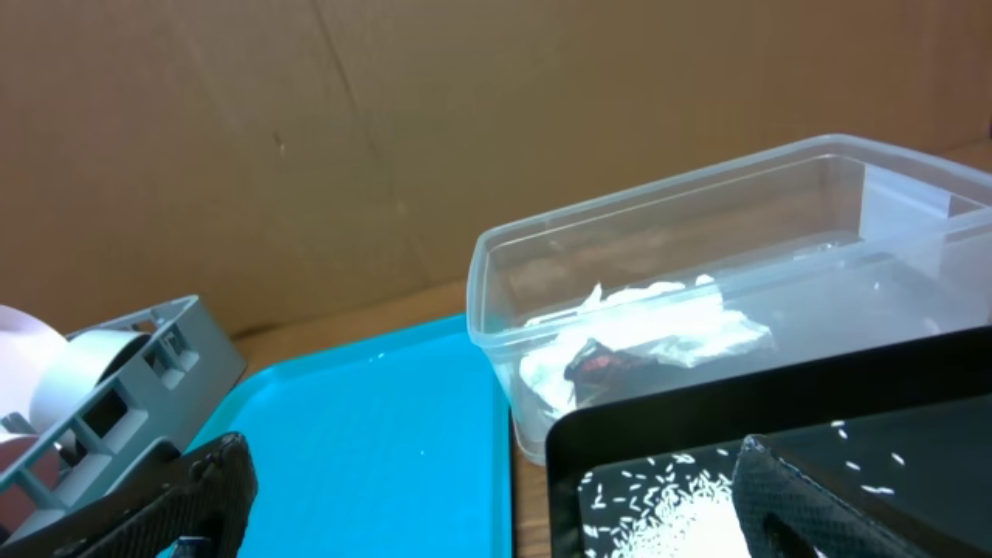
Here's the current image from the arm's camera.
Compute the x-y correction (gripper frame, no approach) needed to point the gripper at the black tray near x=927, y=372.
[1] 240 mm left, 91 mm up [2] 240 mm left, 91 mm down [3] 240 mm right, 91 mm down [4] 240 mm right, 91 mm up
3
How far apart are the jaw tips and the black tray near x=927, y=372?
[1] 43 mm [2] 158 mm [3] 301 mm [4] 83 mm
3
